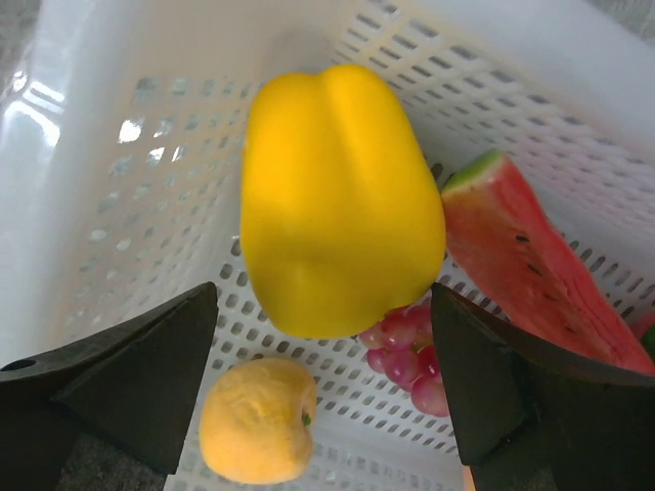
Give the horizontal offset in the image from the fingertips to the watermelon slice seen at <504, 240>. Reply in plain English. About 62 mm to the right, I think.
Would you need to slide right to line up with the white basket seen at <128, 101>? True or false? false
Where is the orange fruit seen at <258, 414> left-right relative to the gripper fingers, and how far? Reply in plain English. About 31 mm to the left, I think.
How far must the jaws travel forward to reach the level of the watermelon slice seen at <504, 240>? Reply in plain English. That'd be 7 mm.
